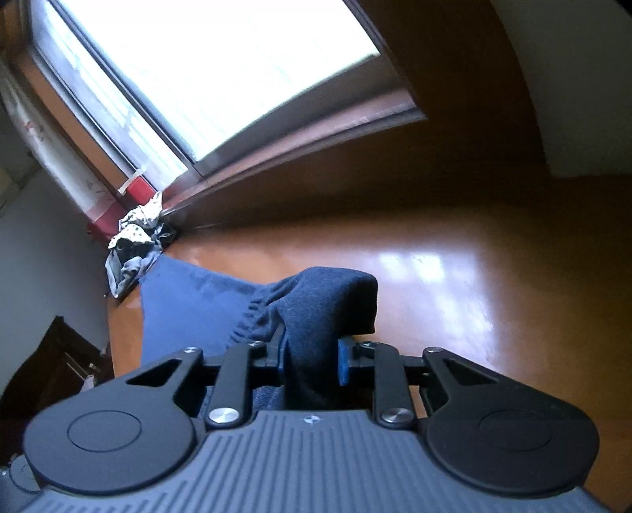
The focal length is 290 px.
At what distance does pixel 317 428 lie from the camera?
0.178 feet

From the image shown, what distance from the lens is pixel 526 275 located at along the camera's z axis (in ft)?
0.47

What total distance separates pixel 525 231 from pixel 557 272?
1.70 inches

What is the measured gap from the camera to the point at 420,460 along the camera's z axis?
0.04m

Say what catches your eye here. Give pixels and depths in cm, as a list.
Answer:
- glossy wooden tabletop [435, 276]: 18.9 cm

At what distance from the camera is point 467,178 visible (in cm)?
23.4

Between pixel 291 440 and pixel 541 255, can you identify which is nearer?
pixel 291 440

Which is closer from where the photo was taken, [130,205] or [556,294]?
[556,294]

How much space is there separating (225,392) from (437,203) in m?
0.23

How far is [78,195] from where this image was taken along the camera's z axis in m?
1.08

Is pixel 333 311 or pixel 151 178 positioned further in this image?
pixel 151 178

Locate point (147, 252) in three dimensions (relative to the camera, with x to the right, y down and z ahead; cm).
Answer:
(-55.5, -4.5, 91.1)

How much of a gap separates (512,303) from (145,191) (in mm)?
1325

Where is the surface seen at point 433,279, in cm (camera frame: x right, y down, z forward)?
(8.4, 1.0, 18.7)

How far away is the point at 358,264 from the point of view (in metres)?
0.25

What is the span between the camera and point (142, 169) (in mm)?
1152

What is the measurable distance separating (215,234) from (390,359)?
0.54 metres

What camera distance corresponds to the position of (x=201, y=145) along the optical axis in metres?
0.69
